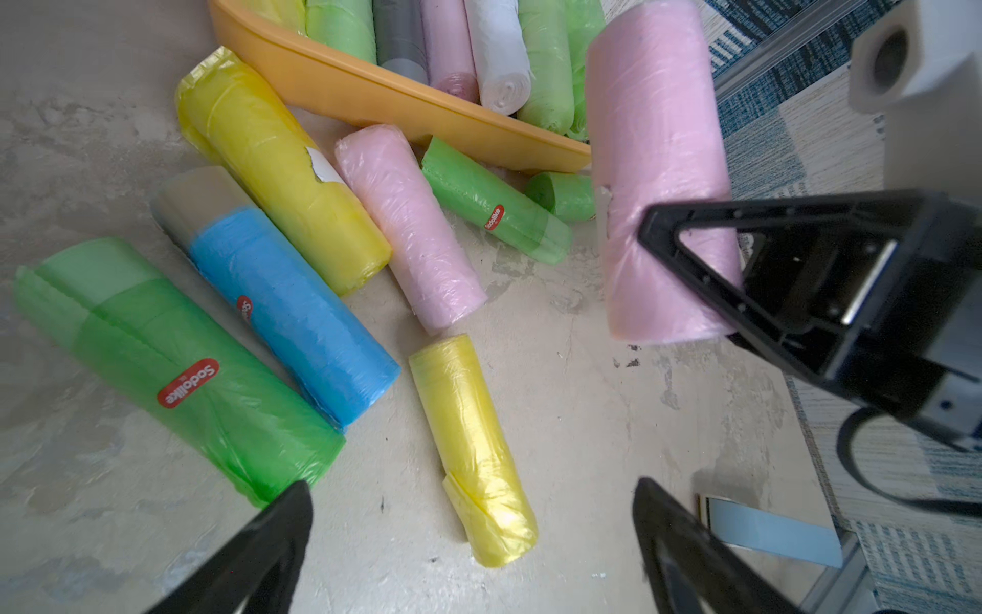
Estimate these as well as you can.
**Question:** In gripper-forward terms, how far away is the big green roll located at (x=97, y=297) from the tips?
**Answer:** about 2.6 inches

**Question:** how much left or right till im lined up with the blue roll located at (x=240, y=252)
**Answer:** left: 4.6 inches

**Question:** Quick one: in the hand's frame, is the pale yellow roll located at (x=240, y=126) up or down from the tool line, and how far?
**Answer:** up: 3.2 inches

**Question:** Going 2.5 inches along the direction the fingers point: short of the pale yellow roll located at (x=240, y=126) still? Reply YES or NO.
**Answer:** YES

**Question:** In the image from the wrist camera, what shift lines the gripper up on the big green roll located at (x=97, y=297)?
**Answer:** left: 6.2 inches / up: 0.9 inches

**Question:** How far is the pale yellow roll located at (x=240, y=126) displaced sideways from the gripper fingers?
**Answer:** left: 5.1 inches

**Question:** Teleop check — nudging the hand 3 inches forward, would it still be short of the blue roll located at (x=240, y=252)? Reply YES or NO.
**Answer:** YES

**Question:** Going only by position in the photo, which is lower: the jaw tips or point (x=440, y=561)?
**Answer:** point (x=440, y=561)

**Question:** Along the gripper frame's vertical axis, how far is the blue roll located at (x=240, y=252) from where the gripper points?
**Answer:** up: 1.1 inches

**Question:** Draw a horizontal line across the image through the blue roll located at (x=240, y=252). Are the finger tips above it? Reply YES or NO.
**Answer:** NO

